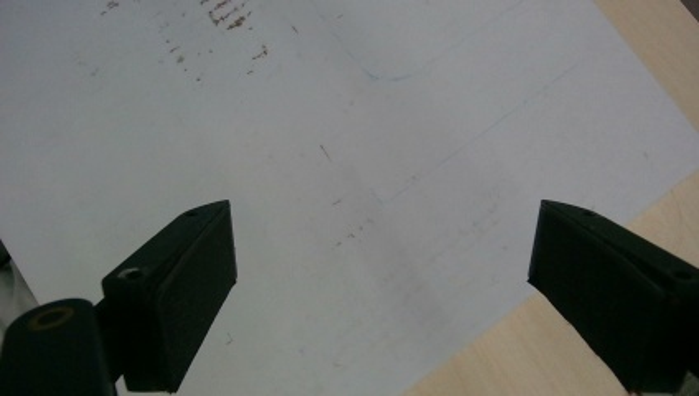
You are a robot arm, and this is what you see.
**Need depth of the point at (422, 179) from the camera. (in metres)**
0.278 m

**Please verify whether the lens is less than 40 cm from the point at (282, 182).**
yes

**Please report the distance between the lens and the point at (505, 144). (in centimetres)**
28.3 cm

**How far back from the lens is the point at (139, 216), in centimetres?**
26.9 cm

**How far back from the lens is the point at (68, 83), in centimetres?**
28.1 cm

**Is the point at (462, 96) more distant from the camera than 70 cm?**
no

